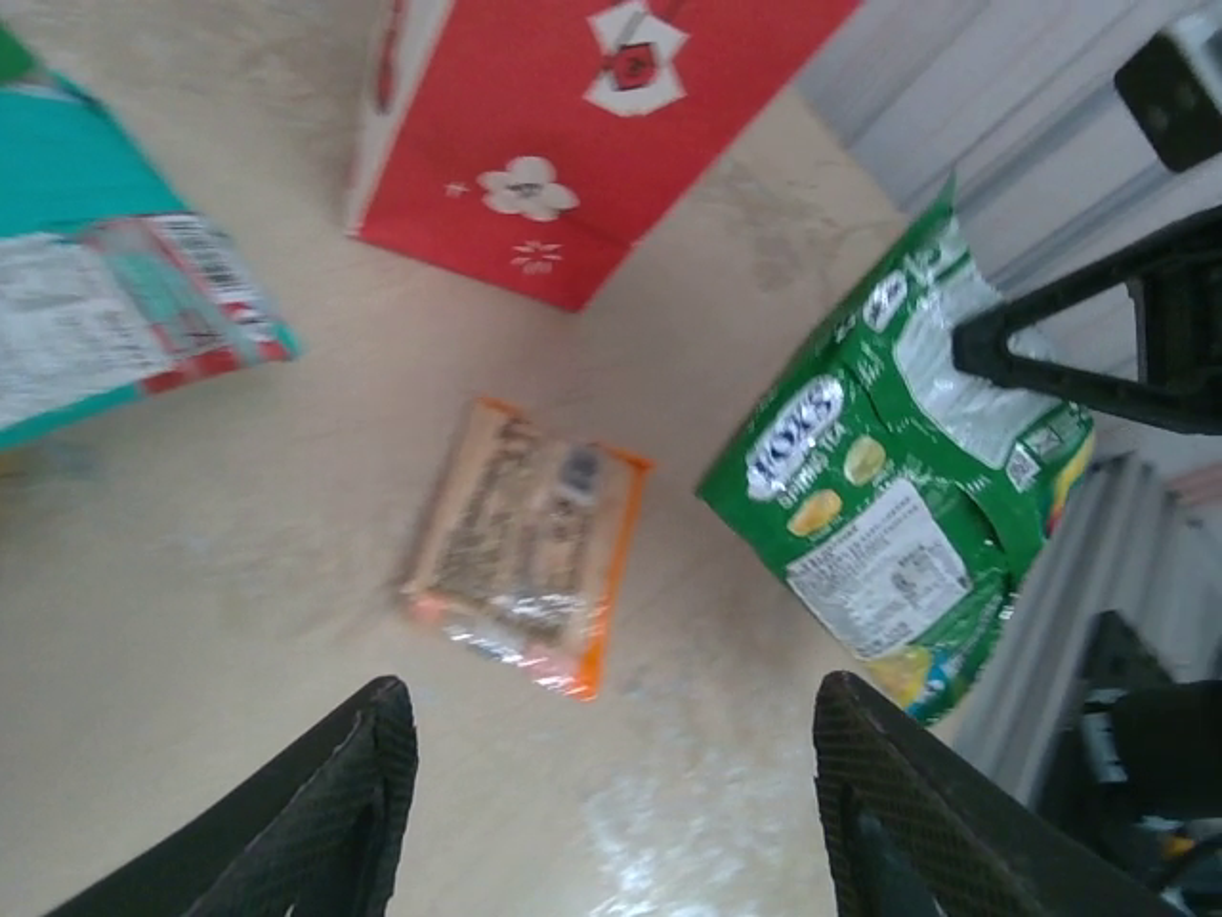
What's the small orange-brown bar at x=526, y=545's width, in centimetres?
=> 7.8 cm.
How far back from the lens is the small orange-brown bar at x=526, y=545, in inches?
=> 10.7 in.
